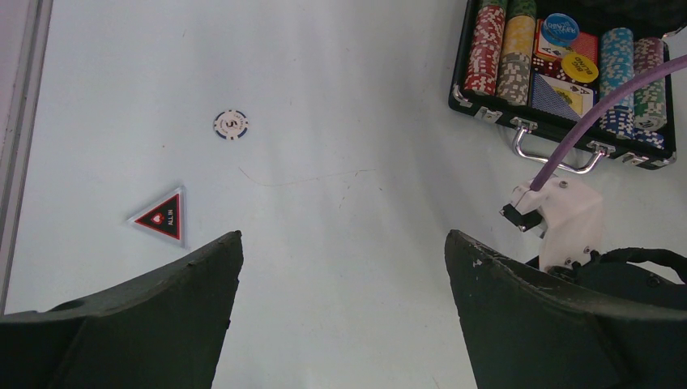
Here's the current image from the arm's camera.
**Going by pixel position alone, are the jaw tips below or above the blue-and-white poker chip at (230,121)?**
Below.

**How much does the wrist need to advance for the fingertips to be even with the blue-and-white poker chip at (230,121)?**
262 millimeters.

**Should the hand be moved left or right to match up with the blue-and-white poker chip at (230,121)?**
Left.

